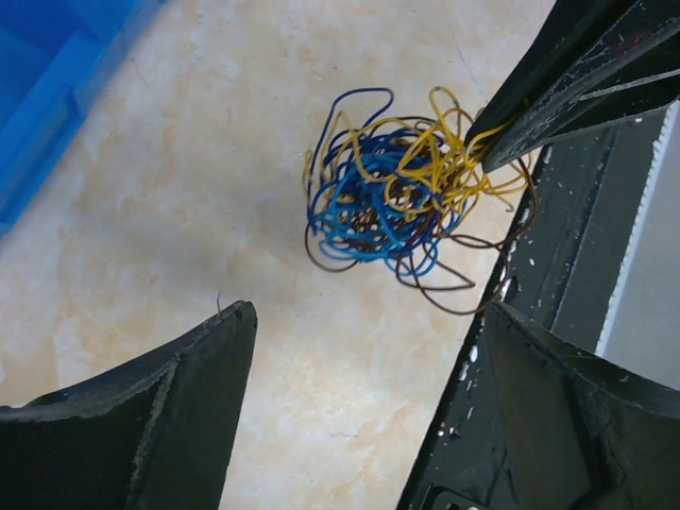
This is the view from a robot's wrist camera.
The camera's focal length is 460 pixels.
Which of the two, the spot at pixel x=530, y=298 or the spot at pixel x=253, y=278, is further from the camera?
The spot at pixel x=530, y=298
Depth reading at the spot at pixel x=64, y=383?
25.9 centimeters
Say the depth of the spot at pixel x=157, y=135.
28.8 centimeters
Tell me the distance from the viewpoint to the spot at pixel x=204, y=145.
29.7 centimeters
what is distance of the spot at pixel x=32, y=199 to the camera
26.3 centimeters
